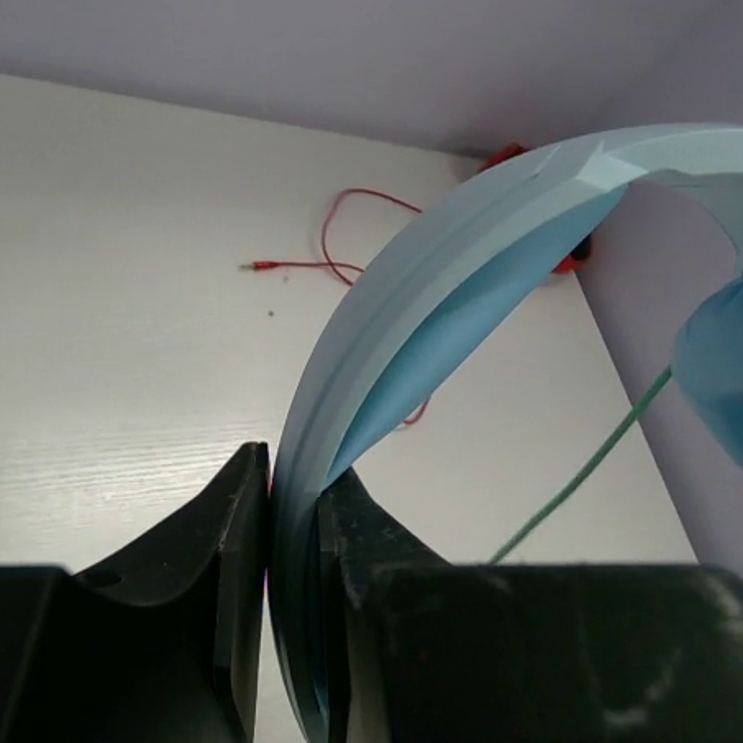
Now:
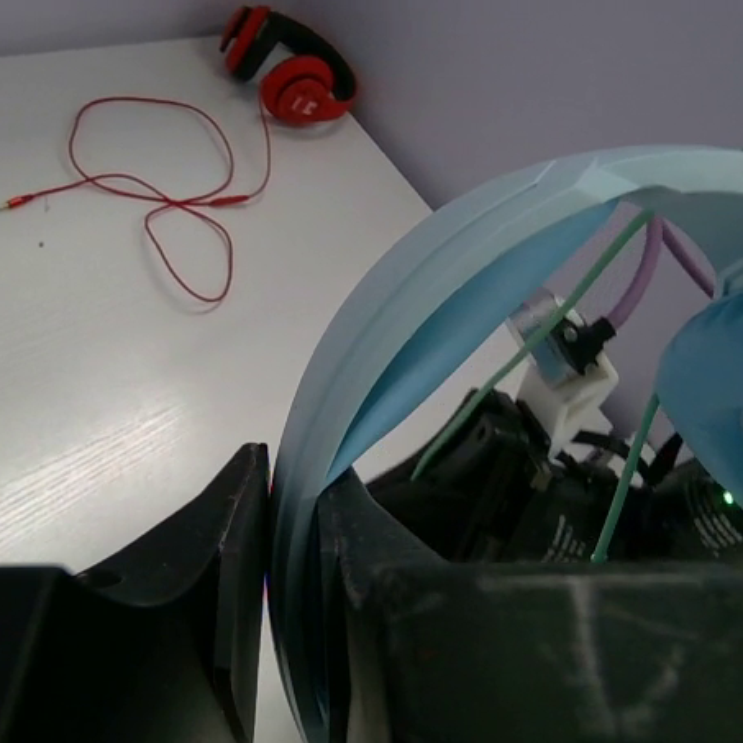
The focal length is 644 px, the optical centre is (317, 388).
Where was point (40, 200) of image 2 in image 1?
[281, 270]
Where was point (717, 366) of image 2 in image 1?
moved
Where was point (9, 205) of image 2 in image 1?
[254, 267]
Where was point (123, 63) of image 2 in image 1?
[388, 161]
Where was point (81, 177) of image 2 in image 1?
[324, 259]
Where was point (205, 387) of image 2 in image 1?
hidden
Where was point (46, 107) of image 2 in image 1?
[312, 183]
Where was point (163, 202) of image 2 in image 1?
hidden
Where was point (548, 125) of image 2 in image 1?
out of view
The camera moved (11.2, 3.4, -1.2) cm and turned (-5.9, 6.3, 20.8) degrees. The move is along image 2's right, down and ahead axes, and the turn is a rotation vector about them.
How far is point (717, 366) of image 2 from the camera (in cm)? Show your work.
Same point in image 1: it moved, so can't triangulate
Depth ~ 16.0 cm
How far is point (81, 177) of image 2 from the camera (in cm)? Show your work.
Same point in image 1: (324, 259)
Lens distortion: small
Corrected for the turn = (324, 259) rotated by (5.9, -6.3, -20.8) degrees = (193, 207)
Disparity in x = 193 - 81 = 112 px
Pixels from centre = 193 - 317 = -124 px
Depth = (focal length * move right - pixels from centre * move ahead) / disparity = (644 * 11.2 - (-124) * (-1.2)) / 112 = (7212.8 - 148.8) / 112 = 7064 / 112 = 63.1 cm
